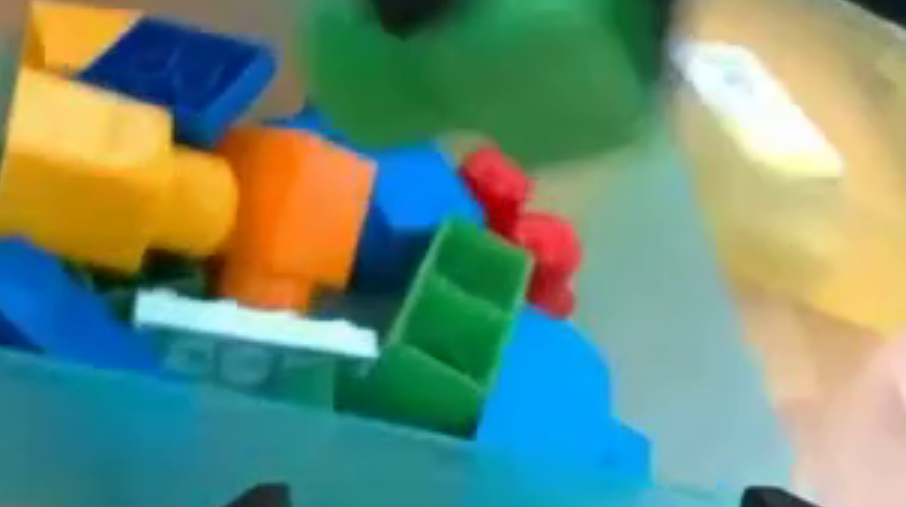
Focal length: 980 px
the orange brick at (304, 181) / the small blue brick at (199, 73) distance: 1.6 inches
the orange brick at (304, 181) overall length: 1.9 inches
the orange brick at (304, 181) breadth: 1.3 inches
